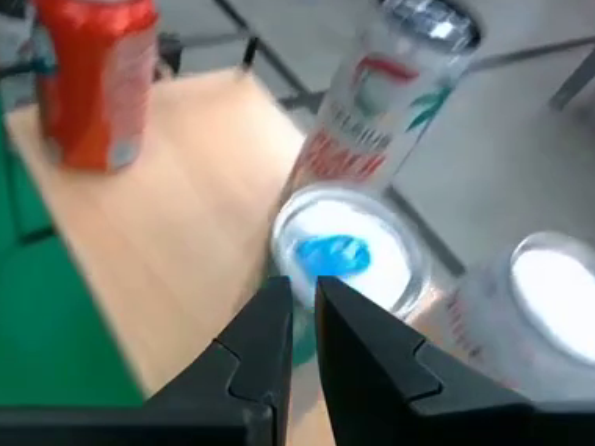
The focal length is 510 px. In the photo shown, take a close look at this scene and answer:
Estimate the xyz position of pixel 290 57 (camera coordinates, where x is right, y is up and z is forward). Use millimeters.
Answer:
(-34, 725, 2204)

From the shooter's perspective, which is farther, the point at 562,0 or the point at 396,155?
the point at 562,0

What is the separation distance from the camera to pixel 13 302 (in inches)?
15.49

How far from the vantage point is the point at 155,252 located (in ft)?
0.964

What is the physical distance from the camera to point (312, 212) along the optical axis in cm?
17.0

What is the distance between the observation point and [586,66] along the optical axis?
2549mm

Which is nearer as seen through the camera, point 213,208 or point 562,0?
point 213,208

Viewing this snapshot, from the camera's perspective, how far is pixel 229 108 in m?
0.392

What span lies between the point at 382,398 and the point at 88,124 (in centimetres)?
25.5

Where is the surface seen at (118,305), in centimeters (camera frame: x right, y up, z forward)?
(-9.6, -4.4, 26.7)

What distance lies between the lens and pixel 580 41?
3.264 metres

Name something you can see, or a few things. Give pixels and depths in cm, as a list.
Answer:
- blue-topped can (338,257): 15.8 cm

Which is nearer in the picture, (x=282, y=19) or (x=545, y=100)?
(x=282, y=19)

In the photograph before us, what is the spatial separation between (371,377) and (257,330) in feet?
0.060

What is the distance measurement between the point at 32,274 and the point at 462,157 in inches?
78.08

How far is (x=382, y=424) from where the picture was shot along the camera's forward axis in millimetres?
69

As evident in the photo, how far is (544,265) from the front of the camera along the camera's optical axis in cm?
20.5

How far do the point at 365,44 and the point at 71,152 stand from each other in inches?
7.06
